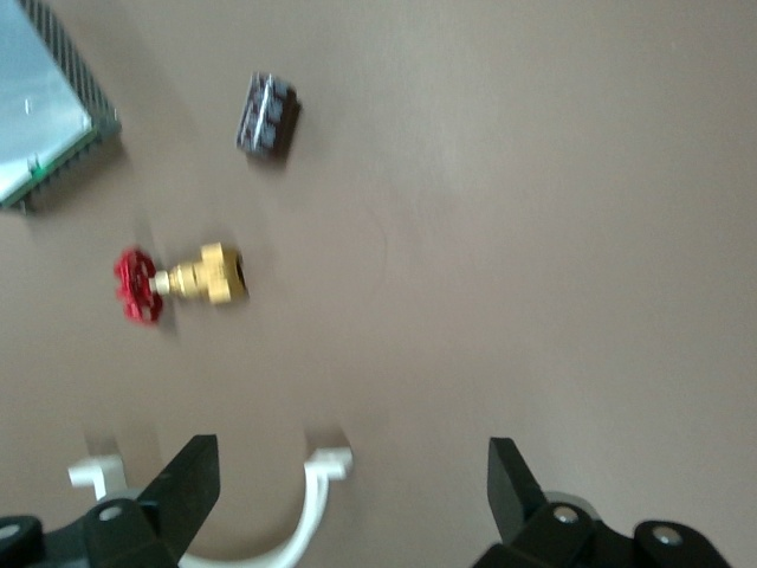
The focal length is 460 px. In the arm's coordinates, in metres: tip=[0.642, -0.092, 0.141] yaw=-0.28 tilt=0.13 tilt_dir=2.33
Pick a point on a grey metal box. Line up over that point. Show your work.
Grey metal box: at (41, 113)
Spot straight below the gripper: (392, 377)
Error right in the picture ≈ -0.222 m
Error up in the picture ≈ 0.179 m
Picture right, in the arm's axes = (cos(yaw), sin(yaw)) = (cos(-0.28), sin(-0.28)) = (0.961, -0.276)
Picture up, in the arm's axes = (-sin(yaw), cos(yaw)) = (0.276, 0.961)
Move = error right × picture right + error up × picture up = -0.222 × (0.961, -0.276) + 0.179 × (0.276, 0.961) = (-0.164, 0.233) m
Target = tip + move = (0.642, -0.092) + (-0.164, 0.233) = (0.478, 0.141) m
Length of the move = √((-0.164)² + 0.233²) = 0.285 m
Lined up already (within 0.02 m)? 0.285 ≥ 0.02, so no
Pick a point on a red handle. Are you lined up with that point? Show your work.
Red handle: at (137, 285)
Spot straight below the gripper: (392, 377)
Error right in the picture ≈ -0.161 m
Error up in the picture ≈ 0.065 m
Picture right, in the arm's axes = (cos(yaw), sin(yaw)) = (cos(-0.28), sin(-0.28)) = (0.961, -0.276)
Picture up, in the arm's axes = (-sin(yaw), cos(yaw)) = (0.276, 0.961)
Move = error right × picture right + error up × picture up = -0.161 × (0.961, -0.276) + 0.065 × (0.276, 0.961) = (-0.137, 0.107) m
Target = tip + move = (0.642, -0.092) + (-0.137, 0.107) = (0.505, 0.015) m
Length of the move = √((-0.137)² + 0.107²) = 0.174 m
Lined up (within 0.02 m)? 0.174 ≥ 0.02, so no
